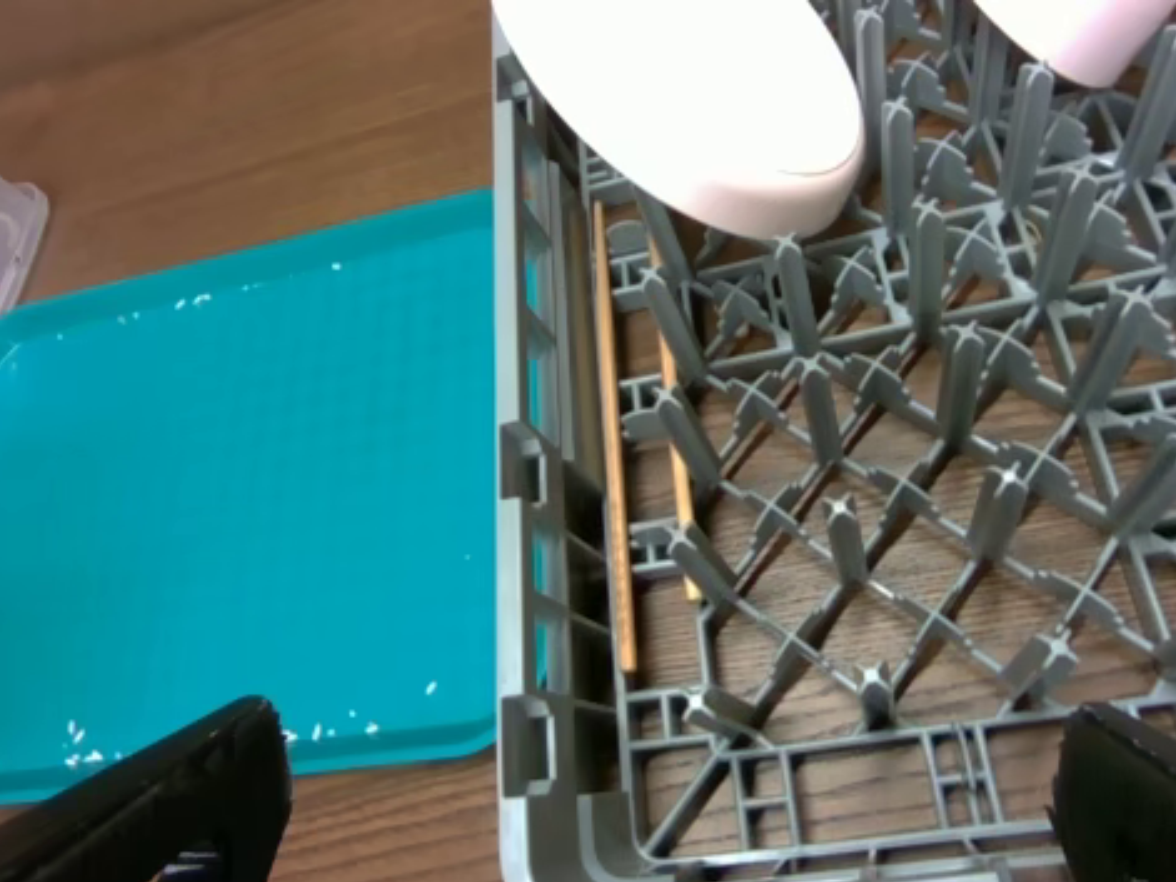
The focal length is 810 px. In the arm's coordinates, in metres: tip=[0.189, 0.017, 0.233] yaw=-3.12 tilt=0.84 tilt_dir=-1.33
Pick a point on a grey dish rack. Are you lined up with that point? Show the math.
Grey dish rack: pixel (1057, 276)
Where the gripper would land, going straight down: (815, 769)
Offset right in the image: about 0.111 m
Offset up in the image: about 0.189 m
Image right, in the arm's axes = (cos(yaw), sin(yaw)) = (cos(-3.12), sin(-3.12)) = (-1.000, -0.022)
Image up, in the arm's axes = (-sin(yaw), cos(yaw)) = (0.022, -1.000)
Move = offset right * image right + offset up * image up = 0.111 * (-1.000, -0.022) + 0.189 * (0.022, -1.000) = (-0.107, -0.191) m
Target = tip + move = (0.189, 0.017) + (-0.107, -0.191) = (0.082, -0.174) m
Length of the move = sqrt((-0.107)^2 + (-0.191)^2) = 0.219 m
Lined up (within 0.02 m)? 0.219 >= 0.02, so no
